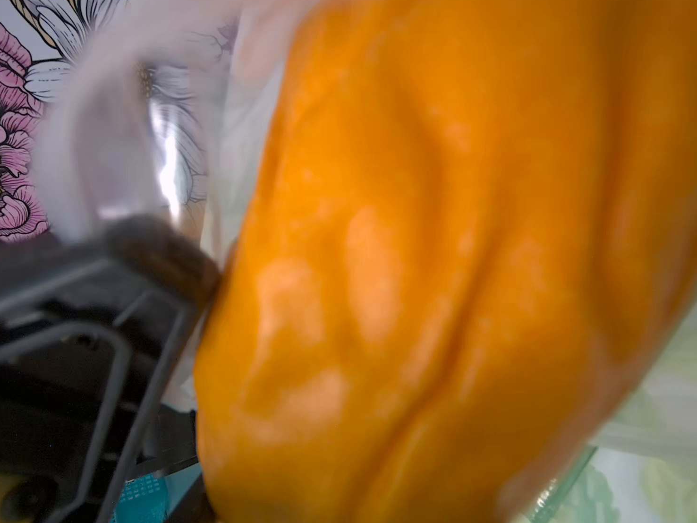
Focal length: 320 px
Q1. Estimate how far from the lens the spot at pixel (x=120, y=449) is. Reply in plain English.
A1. From where the picture was taken, the spot at pixel (x=120, y=449) is about 6.3 centimetres away.

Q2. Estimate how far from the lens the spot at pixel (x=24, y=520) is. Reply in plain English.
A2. From where the picture was taken, the spot at pixel (x=24, y=520) is about 6.2 centimetres away.

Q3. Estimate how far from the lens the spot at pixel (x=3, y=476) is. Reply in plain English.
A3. From where the picture was taken, the spot at pixel (x=3, y=476) is about 6.1 centimetres away.

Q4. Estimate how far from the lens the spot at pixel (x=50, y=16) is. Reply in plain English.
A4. From where the picture was taken, the spot at pixel (x=50, y=16) is about 38.5 centimetres away.

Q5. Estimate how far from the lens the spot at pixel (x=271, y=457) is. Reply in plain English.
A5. From where the picture was taken, the spot at pixel (x=271, y=457) is about 5.8 centimetres away.

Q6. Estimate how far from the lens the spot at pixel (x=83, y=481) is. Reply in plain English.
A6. From where the picture was taken, the spot at pixel (x=83, y=481) is about 6.2 centimetres away.

